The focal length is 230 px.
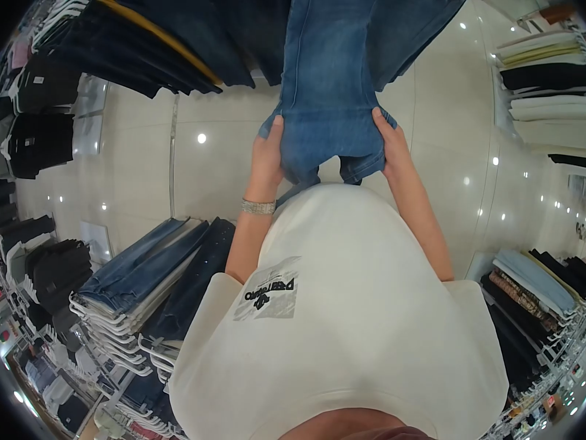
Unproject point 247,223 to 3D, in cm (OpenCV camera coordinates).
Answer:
(-8.5, 0.6, 41.1)

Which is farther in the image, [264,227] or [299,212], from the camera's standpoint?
[264,227]

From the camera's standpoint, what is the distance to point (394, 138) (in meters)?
0.355

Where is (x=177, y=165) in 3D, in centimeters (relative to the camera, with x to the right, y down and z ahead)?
(-88.8, -40.7, 151.5)

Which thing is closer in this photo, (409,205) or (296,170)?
(409,205)

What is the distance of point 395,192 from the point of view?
39.7 cm

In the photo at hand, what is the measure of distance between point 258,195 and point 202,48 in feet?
2.391

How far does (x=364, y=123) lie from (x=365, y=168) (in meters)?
0.092

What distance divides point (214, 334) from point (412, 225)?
0.373 m

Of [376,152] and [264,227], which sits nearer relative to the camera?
[376,152]

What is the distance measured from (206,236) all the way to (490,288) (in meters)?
2.284

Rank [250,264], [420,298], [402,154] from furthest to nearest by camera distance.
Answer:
[250,264] → [402,154] → [420,298]

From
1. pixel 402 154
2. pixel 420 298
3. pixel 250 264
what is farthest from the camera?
pixel 250 264

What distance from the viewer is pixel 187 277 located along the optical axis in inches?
33.41

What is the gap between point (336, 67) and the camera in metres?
0.506

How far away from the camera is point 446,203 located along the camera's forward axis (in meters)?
1.435

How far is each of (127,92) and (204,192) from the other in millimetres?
1294

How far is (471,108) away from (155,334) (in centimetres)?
224.4

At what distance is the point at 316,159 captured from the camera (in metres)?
0.381

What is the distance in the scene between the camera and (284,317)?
21.9cm

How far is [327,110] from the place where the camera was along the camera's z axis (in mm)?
376

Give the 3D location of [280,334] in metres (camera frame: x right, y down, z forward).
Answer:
(-0.014, 0.115, 0.205)

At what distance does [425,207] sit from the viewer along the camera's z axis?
367mm
